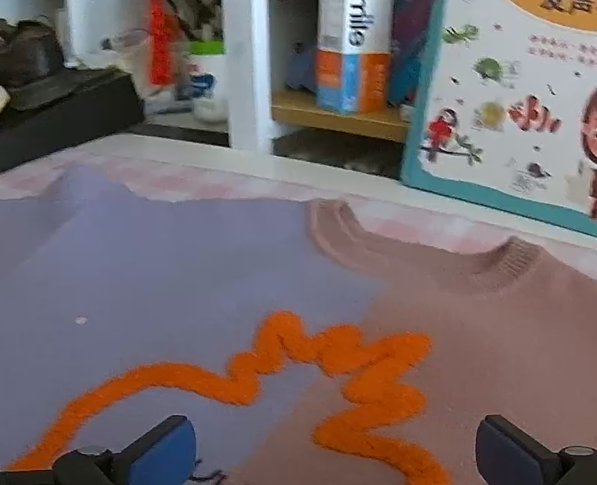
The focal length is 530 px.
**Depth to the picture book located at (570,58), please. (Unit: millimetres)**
The depth is 332 millimetres.

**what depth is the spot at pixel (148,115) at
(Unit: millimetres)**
Around 685 millimetres.

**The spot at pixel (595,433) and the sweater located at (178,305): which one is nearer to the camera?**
Should be the spot at pixel (595,433).

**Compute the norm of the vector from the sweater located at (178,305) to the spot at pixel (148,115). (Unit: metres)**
roughly 0.497 metres

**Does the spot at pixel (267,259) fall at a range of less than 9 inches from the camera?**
no

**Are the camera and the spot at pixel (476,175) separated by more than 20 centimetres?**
yes

